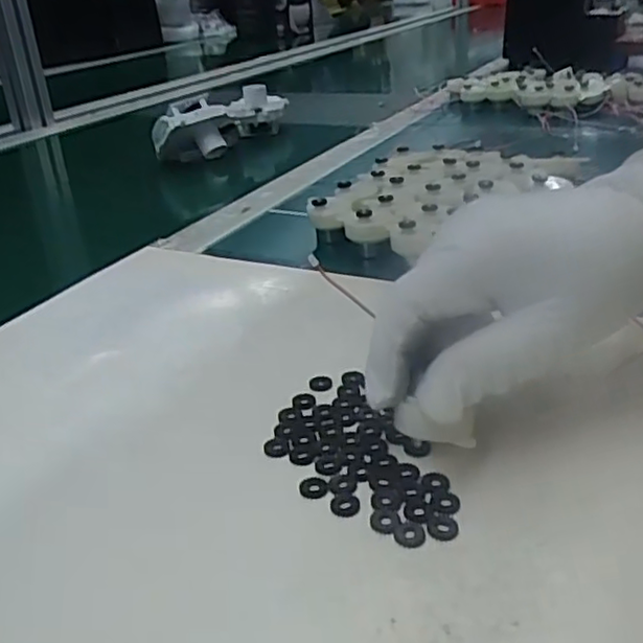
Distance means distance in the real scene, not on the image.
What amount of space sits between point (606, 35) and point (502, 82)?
362mm

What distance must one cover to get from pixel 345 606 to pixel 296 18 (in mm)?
1649

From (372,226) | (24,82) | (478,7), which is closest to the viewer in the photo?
(372,226)

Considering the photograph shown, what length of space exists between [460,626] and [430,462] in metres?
0.07

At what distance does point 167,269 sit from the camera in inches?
18.26

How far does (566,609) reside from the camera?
0.682ft

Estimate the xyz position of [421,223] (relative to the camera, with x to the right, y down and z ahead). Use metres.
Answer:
(0.063, -0.061, 0.429)

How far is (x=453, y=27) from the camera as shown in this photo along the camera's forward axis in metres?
2.04

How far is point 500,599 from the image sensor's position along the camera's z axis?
21.3 centimetres

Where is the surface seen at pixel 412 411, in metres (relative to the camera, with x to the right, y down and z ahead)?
(0.036, 0.035, 0.271)

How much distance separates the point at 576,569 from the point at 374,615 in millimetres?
67

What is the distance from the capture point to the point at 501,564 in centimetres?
22.5

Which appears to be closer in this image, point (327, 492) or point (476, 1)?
point (327, 492)

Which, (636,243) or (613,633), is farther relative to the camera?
(636,243)

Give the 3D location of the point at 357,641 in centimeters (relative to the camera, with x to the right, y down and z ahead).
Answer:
(1.1, 9.5, 20.5)

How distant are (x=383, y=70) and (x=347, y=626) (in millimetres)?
1646

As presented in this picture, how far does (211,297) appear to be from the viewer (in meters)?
0.44

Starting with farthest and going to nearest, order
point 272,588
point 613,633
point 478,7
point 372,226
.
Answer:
point 478,7 → point 372,226 → point 272,588 → point 613,633

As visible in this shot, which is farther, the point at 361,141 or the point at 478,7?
the point at 478,7

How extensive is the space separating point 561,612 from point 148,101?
981mm

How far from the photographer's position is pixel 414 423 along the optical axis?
0.27m

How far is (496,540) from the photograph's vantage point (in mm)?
234

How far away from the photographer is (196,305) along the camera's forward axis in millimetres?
432
